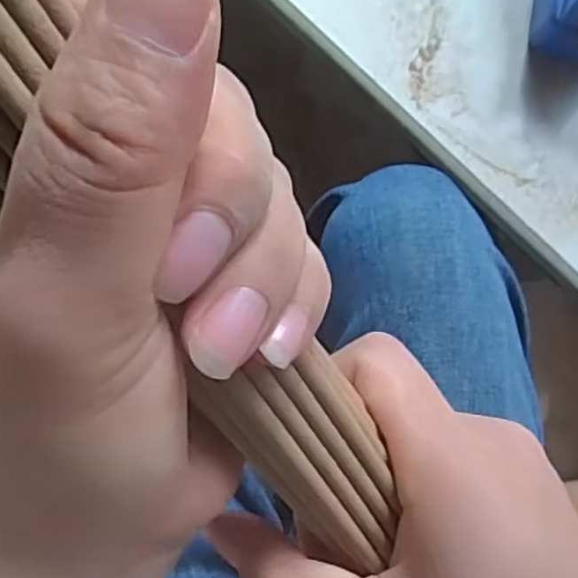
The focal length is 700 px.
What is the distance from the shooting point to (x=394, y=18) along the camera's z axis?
0.398 m

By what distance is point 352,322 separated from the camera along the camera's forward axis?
14.38 inches

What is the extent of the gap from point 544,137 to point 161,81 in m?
0.338

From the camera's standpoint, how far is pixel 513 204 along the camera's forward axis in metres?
0.390

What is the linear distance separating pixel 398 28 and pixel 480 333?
0.574 feet

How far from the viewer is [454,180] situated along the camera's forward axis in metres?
0.396

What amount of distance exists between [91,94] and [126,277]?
0.026m

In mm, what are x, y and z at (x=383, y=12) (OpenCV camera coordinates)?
(54, -150, 398)

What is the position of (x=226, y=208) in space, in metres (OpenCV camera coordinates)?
(-0.010, -0.013, 0.118)

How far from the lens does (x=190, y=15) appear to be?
4.07 inches

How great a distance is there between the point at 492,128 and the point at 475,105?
16 mm

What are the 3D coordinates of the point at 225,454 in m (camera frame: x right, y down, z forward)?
(-0.014, 0.037, 0.155)

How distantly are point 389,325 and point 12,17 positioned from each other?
0.897ft

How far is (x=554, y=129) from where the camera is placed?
1.293 feet

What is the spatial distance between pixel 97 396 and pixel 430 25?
1.132 feet

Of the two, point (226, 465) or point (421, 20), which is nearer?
point (226, 465)

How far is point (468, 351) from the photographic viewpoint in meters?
0.356

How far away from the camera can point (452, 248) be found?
36.4cm

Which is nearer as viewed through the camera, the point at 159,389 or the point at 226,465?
the point at 159,389

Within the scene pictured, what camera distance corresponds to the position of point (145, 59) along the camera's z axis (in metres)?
0.102

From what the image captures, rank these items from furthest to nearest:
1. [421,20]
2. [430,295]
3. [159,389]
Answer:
[421,20] > [430,295] > [159,389]

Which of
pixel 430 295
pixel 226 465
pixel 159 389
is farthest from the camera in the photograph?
pixel 430 295

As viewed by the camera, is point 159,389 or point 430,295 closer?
point 159,389
